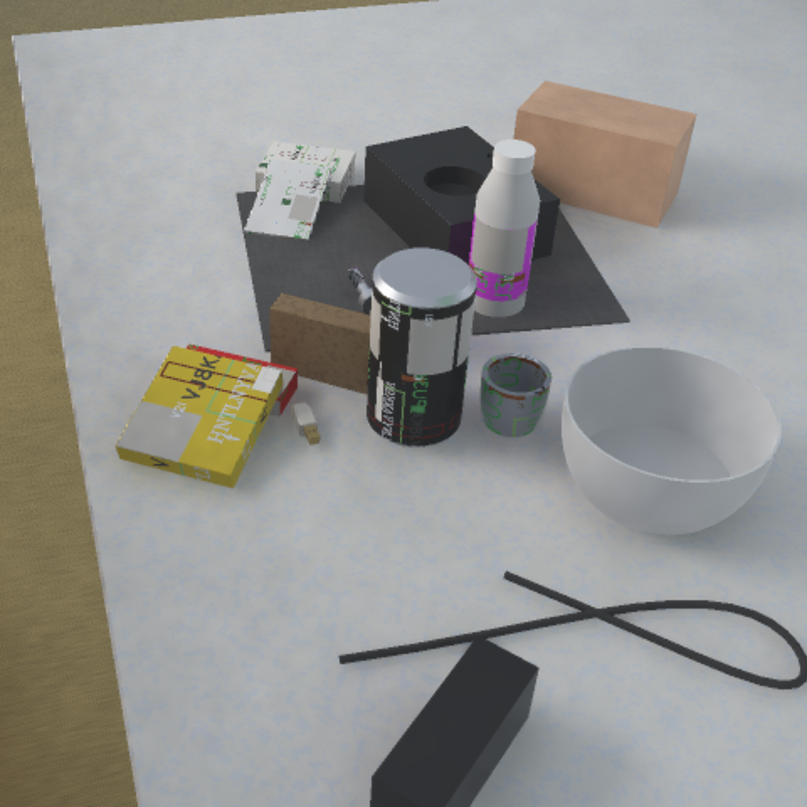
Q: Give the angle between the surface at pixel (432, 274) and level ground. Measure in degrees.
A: roughly 0 degrees
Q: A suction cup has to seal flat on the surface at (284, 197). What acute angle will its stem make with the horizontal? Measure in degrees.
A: roughly 74 degrees
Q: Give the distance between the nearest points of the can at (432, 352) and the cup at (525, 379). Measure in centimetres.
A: roughly 1 cm
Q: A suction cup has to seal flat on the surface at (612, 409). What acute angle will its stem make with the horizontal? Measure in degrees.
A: roughly 24 degrees
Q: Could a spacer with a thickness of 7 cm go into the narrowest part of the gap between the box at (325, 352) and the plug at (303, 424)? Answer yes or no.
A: no
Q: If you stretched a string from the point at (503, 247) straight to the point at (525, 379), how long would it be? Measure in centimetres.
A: roughly 11 cm
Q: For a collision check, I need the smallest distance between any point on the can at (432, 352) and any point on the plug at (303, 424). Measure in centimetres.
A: roughly 4 cm
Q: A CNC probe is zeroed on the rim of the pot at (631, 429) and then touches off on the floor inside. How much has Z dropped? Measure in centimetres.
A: roughly 6 cm
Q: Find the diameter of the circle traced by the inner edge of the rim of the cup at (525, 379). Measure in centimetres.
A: roughly 4 cm
